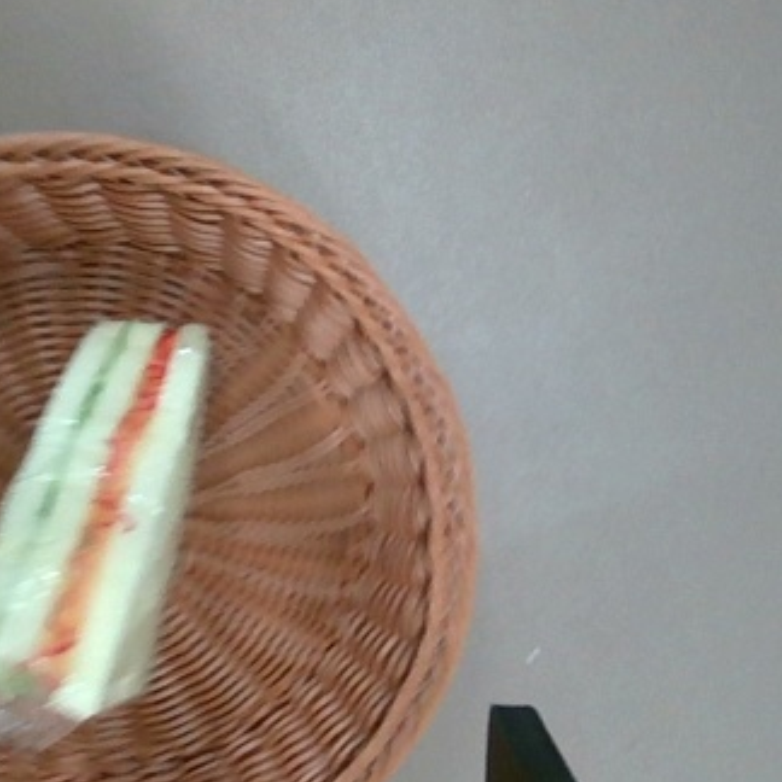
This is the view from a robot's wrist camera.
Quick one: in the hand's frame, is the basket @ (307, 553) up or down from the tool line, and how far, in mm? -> 40 down
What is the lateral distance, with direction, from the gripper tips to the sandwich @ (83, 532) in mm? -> 52 to the left
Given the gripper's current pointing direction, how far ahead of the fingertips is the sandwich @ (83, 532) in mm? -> 135
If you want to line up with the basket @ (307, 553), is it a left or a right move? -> right
